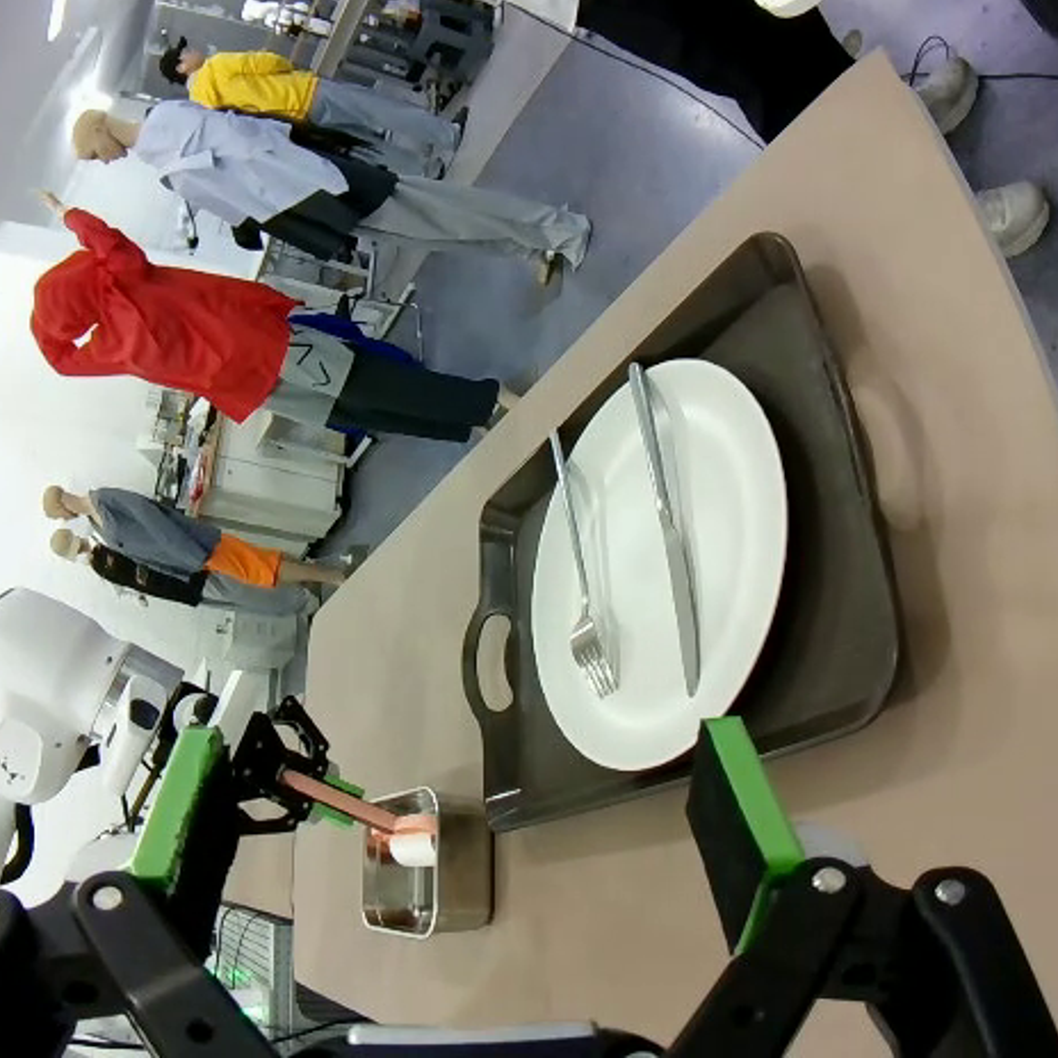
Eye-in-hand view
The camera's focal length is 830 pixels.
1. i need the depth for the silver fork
About 54.2cm.
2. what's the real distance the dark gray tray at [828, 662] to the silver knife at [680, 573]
About 11.9cm.
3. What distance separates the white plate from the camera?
About 46.9cm.
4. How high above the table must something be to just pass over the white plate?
About 2.6cm.
